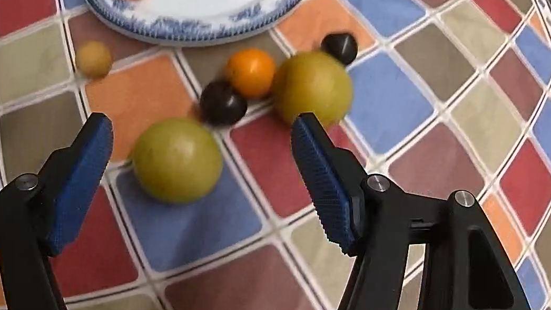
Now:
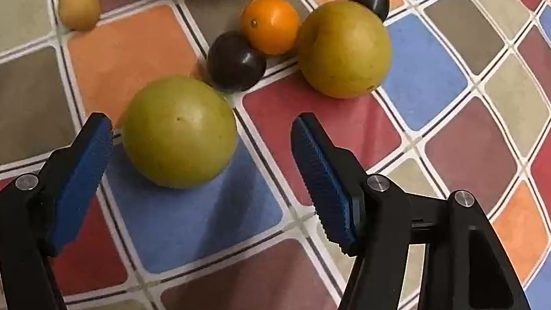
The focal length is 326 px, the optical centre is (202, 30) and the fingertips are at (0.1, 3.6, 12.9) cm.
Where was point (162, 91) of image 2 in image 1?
[162, 128]
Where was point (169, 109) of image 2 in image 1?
[167, 141]
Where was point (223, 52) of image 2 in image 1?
[211, 97]
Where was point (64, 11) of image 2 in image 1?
[80, 60]
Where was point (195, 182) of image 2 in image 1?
[190, 199]
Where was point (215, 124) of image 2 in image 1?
[205, 153]
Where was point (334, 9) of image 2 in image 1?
[301, 60]
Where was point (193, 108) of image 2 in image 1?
[186, 142]
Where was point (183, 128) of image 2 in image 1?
[179, 155]
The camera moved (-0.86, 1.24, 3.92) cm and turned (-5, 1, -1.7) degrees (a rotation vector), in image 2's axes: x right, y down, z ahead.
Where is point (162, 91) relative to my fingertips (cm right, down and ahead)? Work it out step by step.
In image 1: (162, 128)
Lens distortion: small
With the camera's turn undone = (162, 128) rotated by (5, -1, 1.7) degrees = (155, 97)
Shift in x = 155 − 162 = -7 px, too small to triangulate
Depth by eye ≈ 12.2 cm
Right of the camera = (x − centre x) × depth ÷ focal length = (162 − 202) × 12.2 ÷ 326 = -1.5 cm
Down from the camera = (y − centre y) × depth ÷ focal length = (91 − 30) × 12.2 ÷ 326 = 2.3 cm
From the fingertips = (right, down, depth) − fingertips = (-1.5, 2.3, 12.2) − (0.1, 3.6, 12.9) = (-1.6, -1.3, -0.7) cm
Between the fingers? maybe
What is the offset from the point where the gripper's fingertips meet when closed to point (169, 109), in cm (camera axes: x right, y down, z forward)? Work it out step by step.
In image 1: (167, 141)
Lens distortion: small
With the camera's turn undone = (167, 141) rotated by (5, -1, 1.7) degrees = (159, 109)
Shift in x = 159 − 169 = -10 px
Pixels from centre = 159 − 202 = -43 px
Depth = (focal length × move right − pixels from centre × move ahead) ÷ shift = (326 × (-0.86) − (-43) × 3.92) ÷ (-10) = (-280.36 − (-168.56)) ÷ (-10) = -111.8 ÷ (-10) = 11.2 cm
Right of the camera = (x − centre x) × depth ÷ focal length = (169 − 202) × 11.2 ÷ 326 = -1.1 cm
Down from the camera = (y − centre y) × depth ÷ focal length = (109 − 30) × 11.2 ÷ 326 = 2.7 cm
From the fingertips = (right, down, depth) − fingertips = (-1.1, 2.7, 11.2) − (0.1, 3.6, 12.9) = (-1.2, -0.9, -1.7) cm
Between the fingers? maybe
